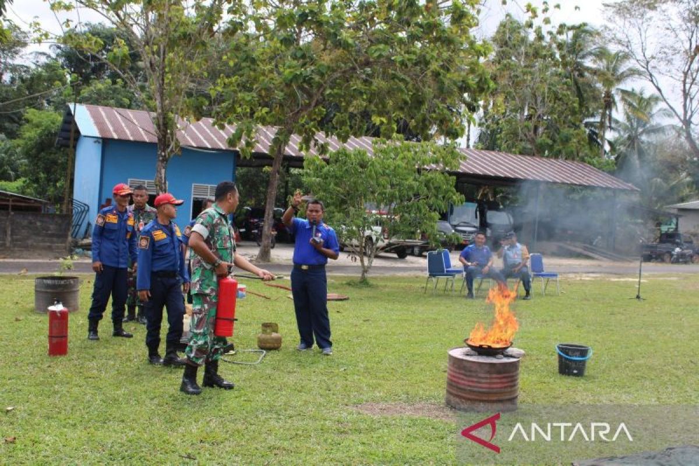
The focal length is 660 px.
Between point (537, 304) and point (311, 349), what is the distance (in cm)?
683

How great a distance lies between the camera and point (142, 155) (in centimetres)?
2184

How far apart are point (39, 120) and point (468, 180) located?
1830 cm

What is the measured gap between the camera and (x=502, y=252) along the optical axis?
571 inches

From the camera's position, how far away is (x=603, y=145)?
138ft

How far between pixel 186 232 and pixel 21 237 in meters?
13.3

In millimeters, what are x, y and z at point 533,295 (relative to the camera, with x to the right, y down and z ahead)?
(4115, 1389, 14805)

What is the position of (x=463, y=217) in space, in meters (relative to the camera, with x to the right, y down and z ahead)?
(5.16, -0.70, 29.83)

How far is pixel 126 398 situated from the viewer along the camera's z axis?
5.39 meters

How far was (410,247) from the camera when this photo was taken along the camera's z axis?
2623 cm

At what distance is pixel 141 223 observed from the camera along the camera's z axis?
8117 mm

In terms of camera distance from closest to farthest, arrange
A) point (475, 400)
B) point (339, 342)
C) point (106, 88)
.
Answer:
1. point (475, 400)
2. point (339, 342)
3. point (106, 88)

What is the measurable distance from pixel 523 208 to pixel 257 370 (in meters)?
24.7

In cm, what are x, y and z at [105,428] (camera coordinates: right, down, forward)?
(-172, 137, 465)

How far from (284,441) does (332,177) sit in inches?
397

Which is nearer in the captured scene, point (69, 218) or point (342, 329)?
point (342, 329)

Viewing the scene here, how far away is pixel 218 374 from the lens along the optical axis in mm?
6000

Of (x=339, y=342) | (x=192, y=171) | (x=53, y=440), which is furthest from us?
(x=192, y=171)

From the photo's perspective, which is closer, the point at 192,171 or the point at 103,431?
the point at 103,431

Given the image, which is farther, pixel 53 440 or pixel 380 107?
pixel 380 107

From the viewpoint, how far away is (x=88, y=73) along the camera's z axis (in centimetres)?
4019

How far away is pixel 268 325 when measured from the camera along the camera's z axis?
7.57 meters

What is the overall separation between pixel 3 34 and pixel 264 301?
19.9 ft
